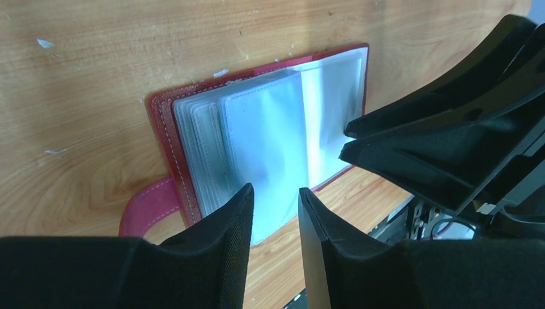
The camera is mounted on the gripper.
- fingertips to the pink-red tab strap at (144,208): 6.6 cm.
